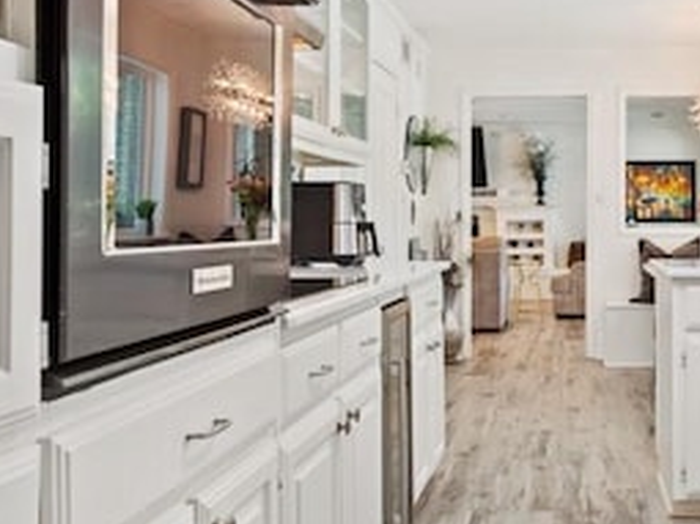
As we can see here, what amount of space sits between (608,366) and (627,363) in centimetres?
16

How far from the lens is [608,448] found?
3958 millimetres

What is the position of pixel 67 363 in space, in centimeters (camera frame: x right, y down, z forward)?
(-28, 10, 99)

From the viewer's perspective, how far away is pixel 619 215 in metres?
6.50

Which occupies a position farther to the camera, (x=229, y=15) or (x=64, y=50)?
(x=229, y=15)

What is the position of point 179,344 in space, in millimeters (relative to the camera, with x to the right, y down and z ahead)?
(-214, 107, 1215)

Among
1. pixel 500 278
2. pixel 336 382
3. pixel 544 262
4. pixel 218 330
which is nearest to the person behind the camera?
pixel 218 330

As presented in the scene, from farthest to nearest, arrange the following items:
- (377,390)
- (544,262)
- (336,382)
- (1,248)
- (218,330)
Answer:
(544,262) → (377,390) → (336,382) → (218,330) → (1,248)

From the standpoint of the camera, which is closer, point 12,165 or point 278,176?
point 12,165

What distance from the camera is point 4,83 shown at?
829mm

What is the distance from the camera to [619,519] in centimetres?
300

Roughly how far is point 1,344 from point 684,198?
10333mm

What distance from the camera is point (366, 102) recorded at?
3.61m

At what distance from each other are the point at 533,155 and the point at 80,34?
11.2 metres

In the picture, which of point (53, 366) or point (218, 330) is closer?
point (53, 366)

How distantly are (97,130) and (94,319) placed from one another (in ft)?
0.68

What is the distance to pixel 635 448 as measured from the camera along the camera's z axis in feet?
12.9

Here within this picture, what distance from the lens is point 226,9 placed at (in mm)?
1366

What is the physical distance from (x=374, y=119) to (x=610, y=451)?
76.3 inches

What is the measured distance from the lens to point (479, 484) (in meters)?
3.50

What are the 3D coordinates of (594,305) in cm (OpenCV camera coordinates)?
(198, 36, 659)

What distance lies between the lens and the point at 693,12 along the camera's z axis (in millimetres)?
5348

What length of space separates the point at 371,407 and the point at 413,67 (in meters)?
4.26
